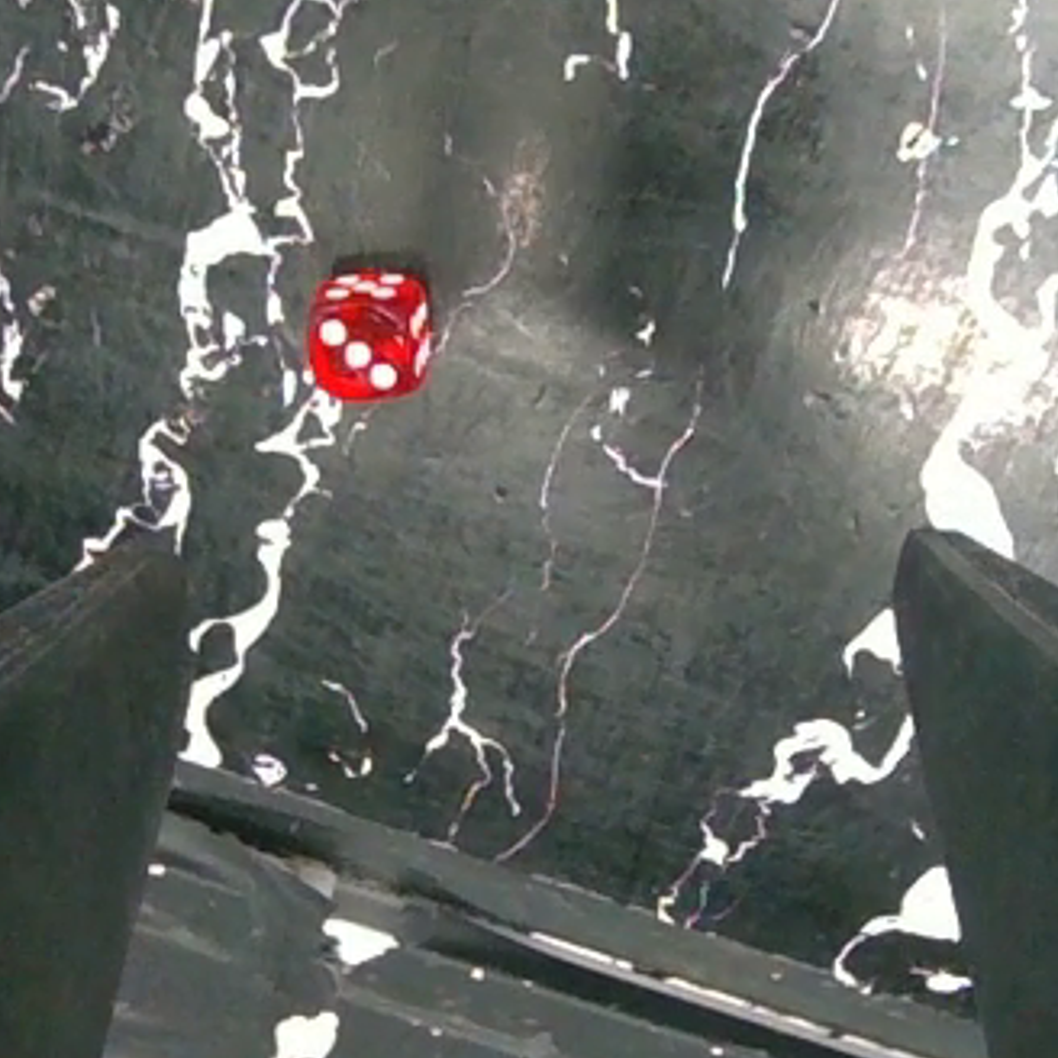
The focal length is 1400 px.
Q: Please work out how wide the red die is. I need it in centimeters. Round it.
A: 2
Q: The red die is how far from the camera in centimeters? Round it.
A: 23
